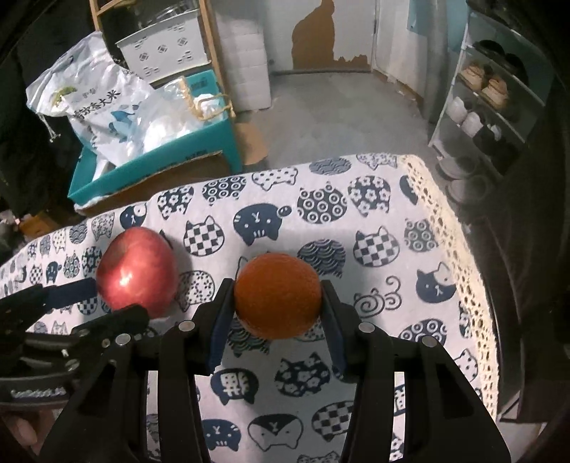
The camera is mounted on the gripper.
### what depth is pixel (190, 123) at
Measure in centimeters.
roughly 31.3 cm

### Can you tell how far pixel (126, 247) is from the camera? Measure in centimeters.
roughly 12.7 cm

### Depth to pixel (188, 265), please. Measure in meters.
roughly 0.181 m

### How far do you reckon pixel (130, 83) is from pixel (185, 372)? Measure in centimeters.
roughly 55.5 cm

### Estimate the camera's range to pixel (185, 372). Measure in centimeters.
roughly 5.2 cm

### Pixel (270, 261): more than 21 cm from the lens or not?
no

